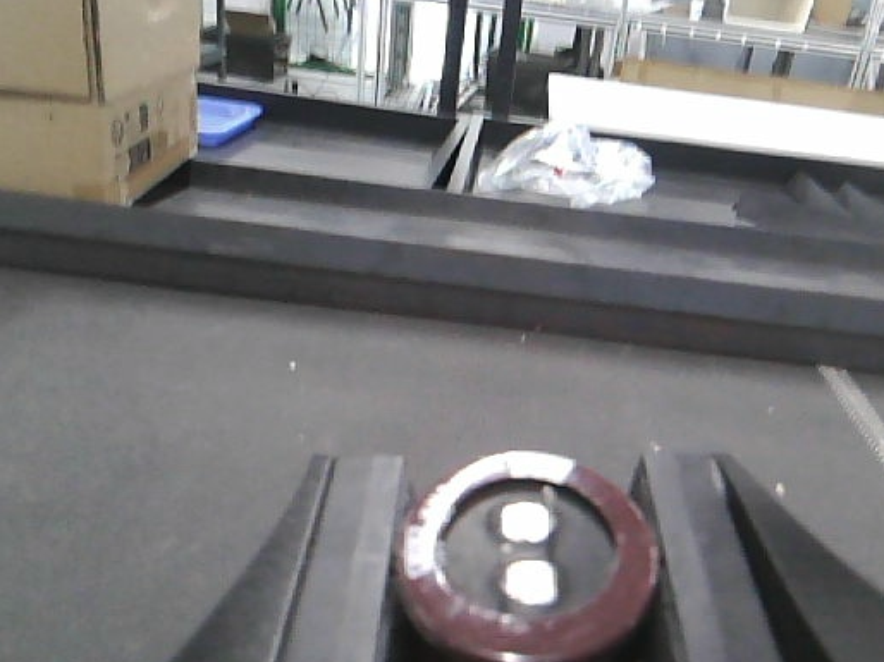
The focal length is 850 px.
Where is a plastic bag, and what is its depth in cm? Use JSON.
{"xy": [552, 159], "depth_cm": 148.1}
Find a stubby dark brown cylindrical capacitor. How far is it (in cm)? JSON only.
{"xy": [527, 570], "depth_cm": 8.8}
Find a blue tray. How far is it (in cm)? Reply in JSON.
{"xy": [224, 116], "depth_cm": 161.3}
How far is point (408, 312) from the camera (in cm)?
80.0
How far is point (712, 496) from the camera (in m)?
0.100
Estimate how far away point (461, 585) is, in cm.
8.5
